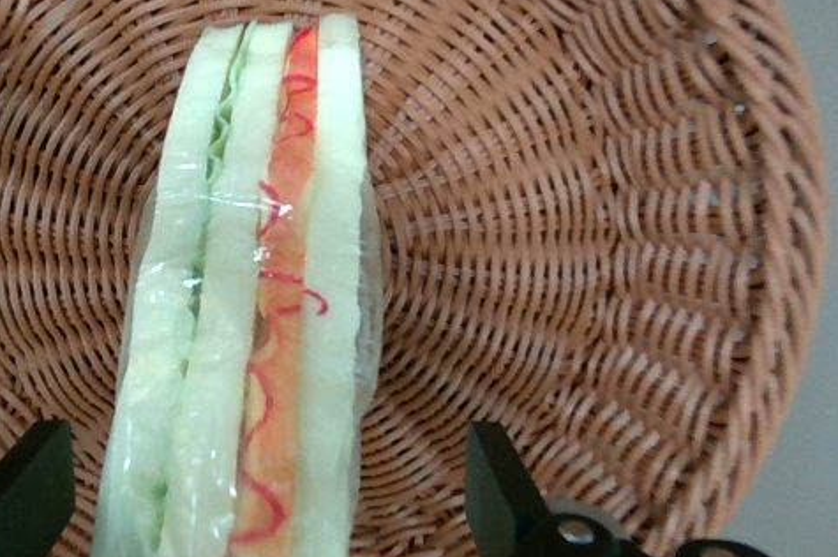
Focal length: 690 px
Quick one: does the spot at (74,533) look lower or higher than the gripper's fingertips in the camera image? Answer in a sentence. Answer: In the camera image, the spot at (74,533) appears lower than the gripper's fingertips.
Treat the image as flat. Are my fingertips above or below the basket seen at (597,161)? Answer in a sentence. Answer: The fingertips appear below the basket seen at (597,161) in the image.
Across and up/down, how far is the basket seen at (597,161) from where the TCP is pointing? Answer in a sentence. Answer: Shift 9.8 cm to the right and 6.0 cm up.
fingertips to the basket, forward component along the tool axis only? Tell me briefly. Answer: About 6.2 cm, forward only.
